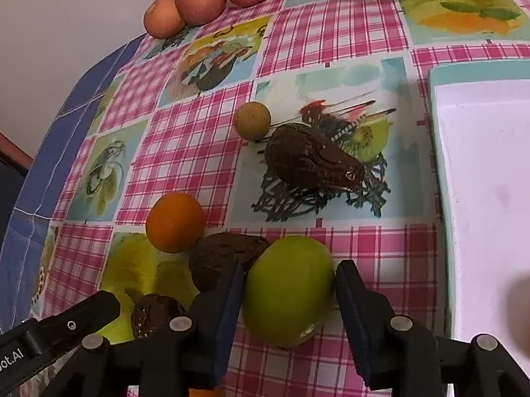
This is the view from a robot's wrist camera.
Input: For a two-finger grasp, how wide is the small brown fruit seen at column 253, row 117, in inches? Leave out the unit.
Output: 1.0
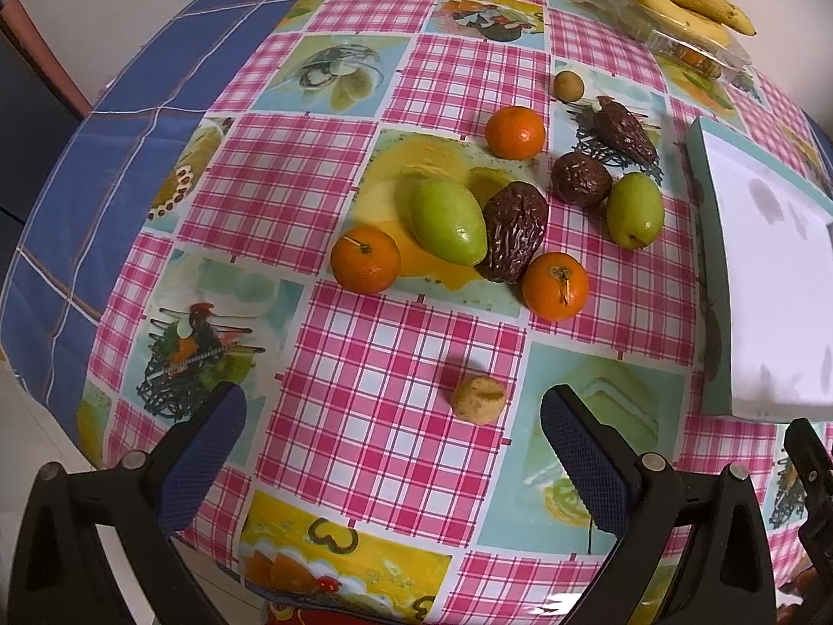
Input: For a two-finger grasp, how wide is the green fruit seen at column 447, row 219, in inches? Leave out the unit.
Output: 1.5
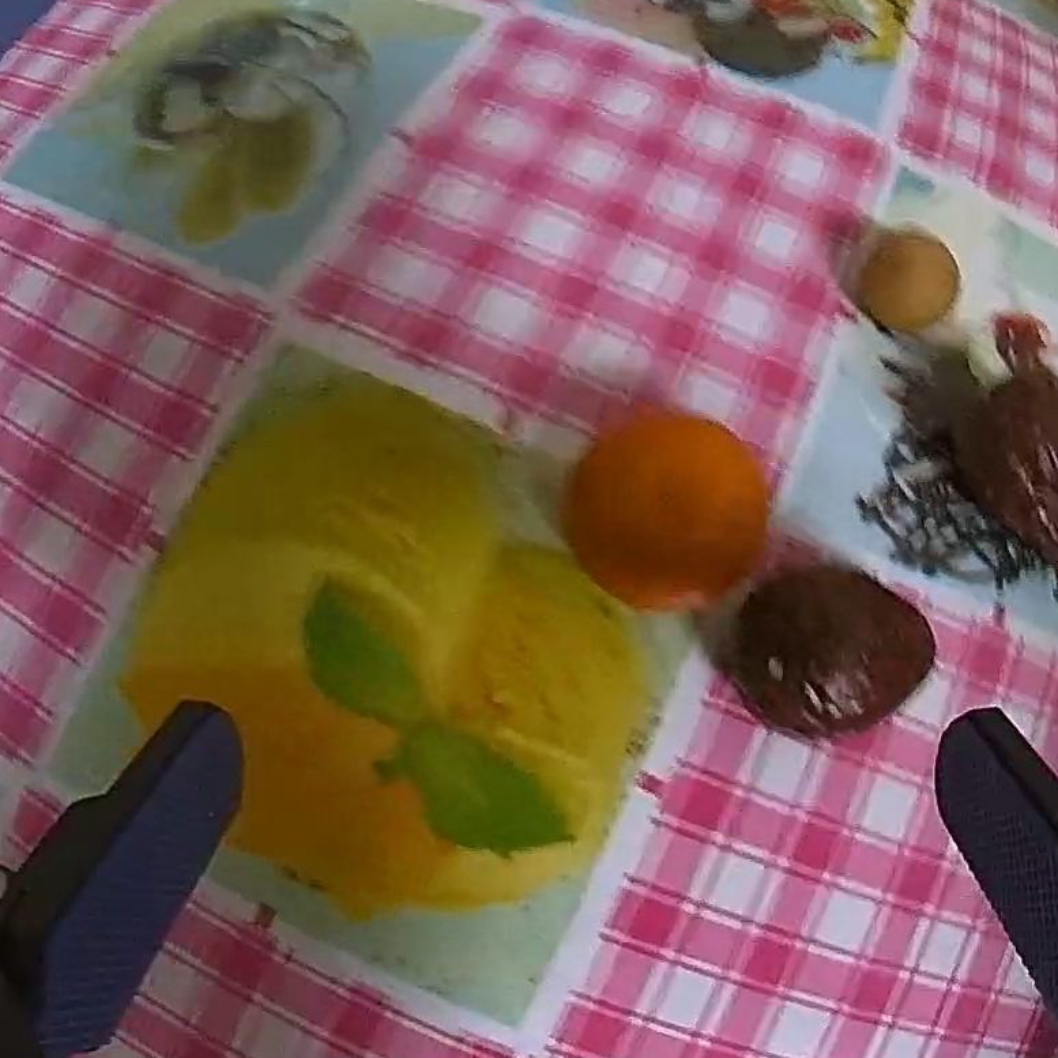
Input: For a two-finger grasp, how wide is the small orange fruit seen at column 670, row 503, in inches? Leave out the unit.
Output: 1.5
